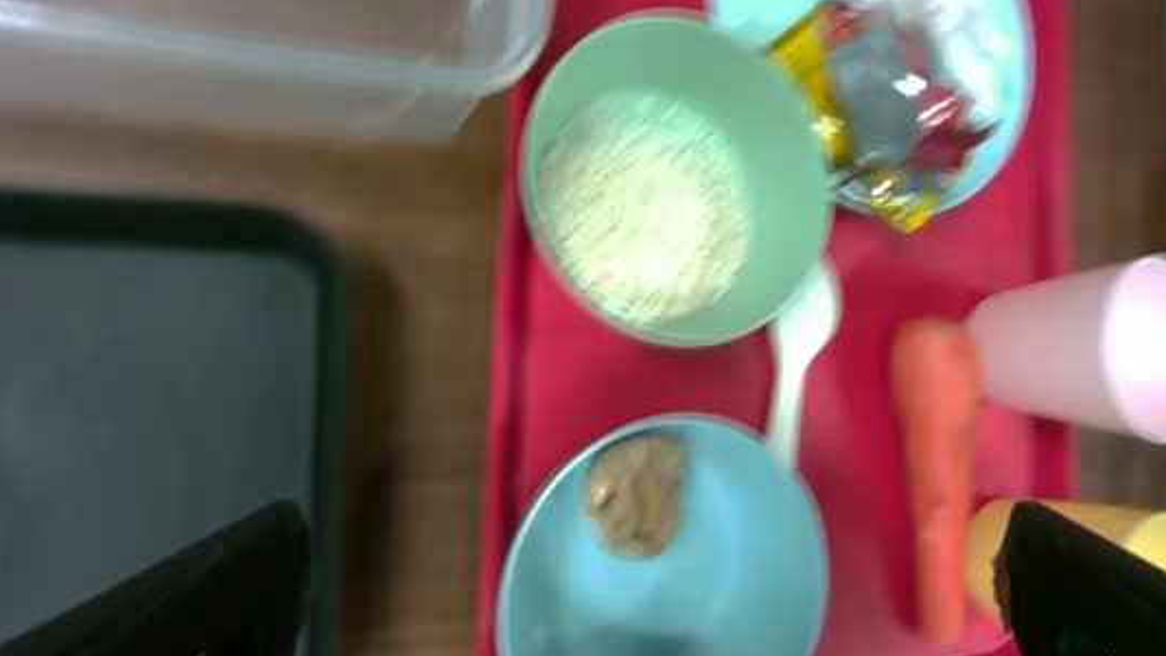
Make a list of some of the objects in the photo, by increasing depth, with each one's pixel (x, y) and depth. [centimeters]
- green bowl: [766, 119]; 28.1 cm
- orange carrot: [935, 366]; 30.8 cm
- white spoon: [806, 324]; 31.2 cm

